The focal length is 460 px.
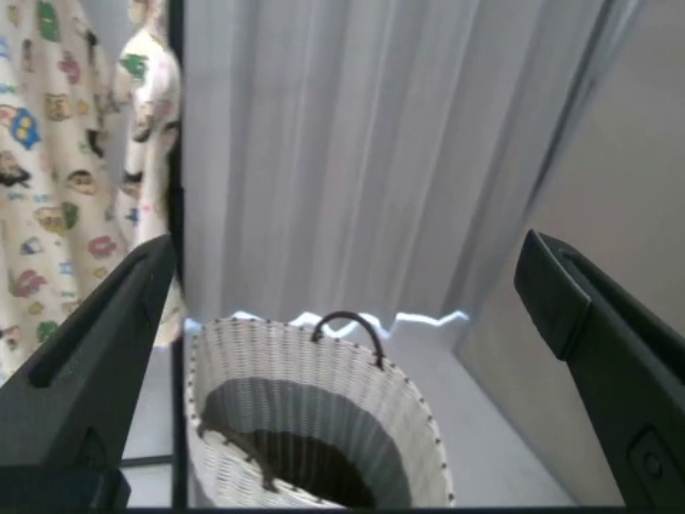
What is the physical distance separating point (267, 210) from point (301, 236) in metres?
0.157

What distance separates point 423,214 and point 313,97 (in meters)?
0.589

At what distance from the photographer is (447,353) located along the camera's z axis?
166.9 centimetres

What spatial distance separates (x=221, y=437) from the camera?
64.1 centimetres

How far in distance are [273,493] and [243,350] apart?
368 millimetres

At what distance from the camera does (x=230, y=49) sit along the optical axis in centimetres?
112.5

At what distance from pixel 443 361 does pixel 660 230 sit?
2.582 ft

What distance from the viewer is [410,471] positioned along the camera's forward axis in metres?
0.837

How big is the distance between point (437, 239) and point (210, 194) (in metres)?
0.842

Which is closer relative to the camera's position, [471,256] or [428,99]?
[428,99]

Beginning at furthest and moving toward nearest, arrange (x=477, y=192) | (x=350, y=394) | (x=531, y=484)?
(x=477, y=192), (x=531, y=484), (x=350, y=394)

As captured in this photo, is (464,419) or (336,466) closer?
(336,466)

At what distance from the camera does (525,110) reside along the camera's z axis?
4.983 feet

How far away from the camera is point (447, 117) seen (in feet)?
4.749

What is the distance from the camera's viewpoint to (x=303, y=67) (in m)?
1.210

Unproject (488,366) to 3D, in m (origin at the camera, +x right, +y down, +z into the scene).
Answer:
(0.473, 0.355, 1.546)

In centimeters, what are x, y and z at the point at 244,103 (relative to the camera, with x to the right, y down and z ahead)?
(-25.8, -40.3, 120.5)

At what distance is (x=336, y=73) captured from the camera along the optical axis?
1255 mm

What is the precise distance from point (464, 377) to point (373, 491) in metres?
0.752

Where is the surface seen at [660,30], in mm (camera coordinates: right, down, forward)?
(732, -523, 1111)

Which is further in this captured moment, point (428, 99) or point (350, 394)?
point (428, 99)

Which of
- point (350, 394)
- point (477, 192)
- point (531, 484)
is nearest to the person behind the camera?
point (350, 394)

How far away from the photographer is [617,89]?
3.971 ft
